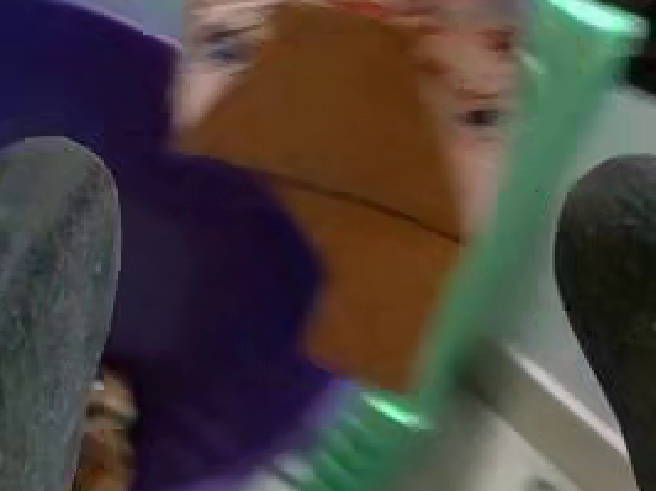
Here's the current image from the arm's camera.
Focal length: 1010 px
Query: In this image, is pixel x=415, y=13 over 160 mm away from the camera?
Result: Yes.
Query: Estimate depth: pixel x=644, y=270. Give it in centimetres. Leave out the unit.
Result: 8.8
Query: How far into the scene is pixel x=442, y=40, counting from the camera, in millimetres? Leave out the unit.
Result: 293
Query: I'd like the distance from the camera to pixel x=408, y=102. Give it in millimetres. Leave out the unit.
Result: 307
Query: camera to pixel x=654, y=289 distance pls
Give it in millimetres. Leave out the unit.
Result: 86
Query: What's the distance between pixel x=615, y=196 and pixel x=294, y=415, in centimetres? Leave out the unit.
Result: 30.0
